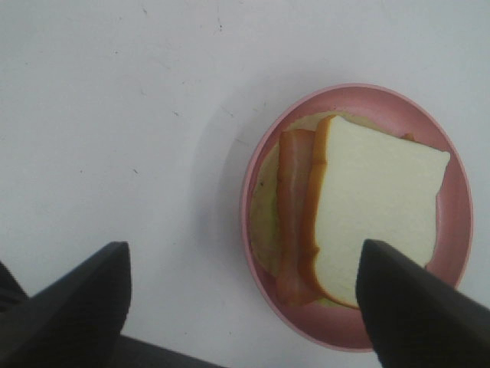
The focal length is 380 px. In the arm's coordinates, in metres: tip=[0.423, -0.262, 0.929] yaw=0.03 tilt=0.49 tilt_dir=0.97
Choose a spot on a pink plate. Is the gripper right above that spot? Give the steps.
Pink plate: pixel (335, 327)
Spot straight below the gripper: (168, 215)
Error right in the picture ≈ 0.131 m
Error up in the picture ≈ -0.090 m
Picture right, in the arm's axes = (cos(yaw), sin(yaw)) = (cos(0.03), sin(0.03)) = (1.000, 0.030)
Picture up, in the arm's axes = (-sin(yaw), cos(yaw)) = (-0.030, 1.000)
Move = error right × picture right + error up × picture up = 0.131 × (1.000, 0.030) + (-0.090) × (-0.030, 1.000) = (0.134, -0.086) m
Target = tip + move = (0.423, -0.262) + (0.134, -0.086) = (0.557, -0.348) m
Distance to move = √(0.134² + (-0.086)²) = 0.159 m
Lined up (within 0.02 m)? 0.159 ≥ 0.02, so no
